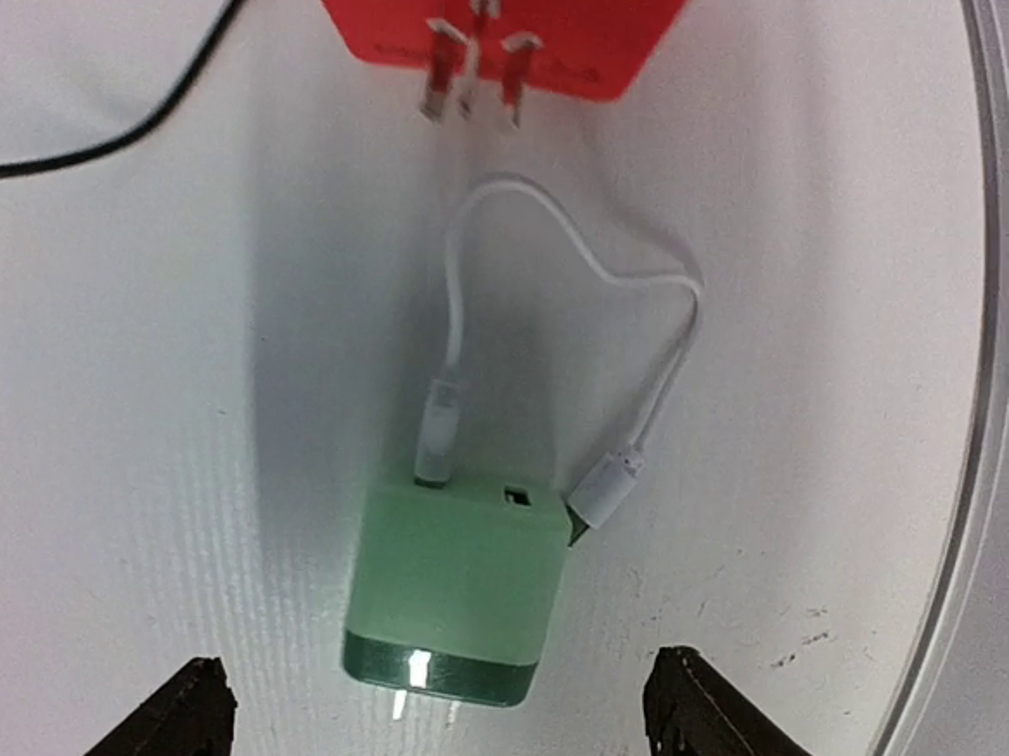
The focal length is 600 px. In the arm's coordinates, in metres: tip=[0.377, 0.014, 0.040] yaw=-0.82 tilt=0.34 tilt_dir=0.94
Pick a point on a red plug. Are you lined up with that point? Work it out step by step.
Red plug: at (577, 37)
Where the gripper would land: (444, 644)
Offset right in the image ~ 0.024 m
Offset up in the image ~ 0.111 m
Image right, in the arm's axes = (cos(yaw), sin(yaw)) = (cos(-0.82), sin(-0.82)) = (0.682, -0.731)
Image up, in the arm's axes = (-sin(yaw), cos(yaw)) = (0.731, 0.682)
Move = offset right * image right + offset up * image up = 0.024 * (0.682, -0.731) + 0.111 * (0.731, 0.682) = (0.098, 0.058) m
New position = tip + move = (0.377, 0.014) + (0.098, 0.058) = (0.475, 0.072) m
Distance to move = sqrt(0.098**2 + 0.058**2) = 0.114 m
Lined up (within 0.02 m)? 0.114 >= 0.02, so no
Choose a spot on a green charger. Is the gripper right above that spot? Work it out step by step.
Green charger: at (452, 582)
Where the gripper would land: (444, 644)
Offset right in the image ~ 0.002 m
Offset up in the image ~ 0.014 m
Image right, in the arm's axes = (cos(yaw), sin(yaw)) = (cos(-0.82), sin(-0.82)) = (0.682, -0.731)
Image up, in the arm's axes = (-sin(yaw), cos(yaw)) = (0.731, 0.682)
Move = offset right * image right + offset up * image up = 0.002 * (0.682, -0.731) + 0.014 * (0.731, 0.682) = (0.012, 0.008) m
New position = tip + move = (0.377, 0.014) + (0.012, 0.008) = (0.389, 0.022) m
Distance to move = sqrt(0.012**2 + 0.008**2) = 0.014 m
Lined up (within 0.02 m)? 0.014 < 0.02, so yes
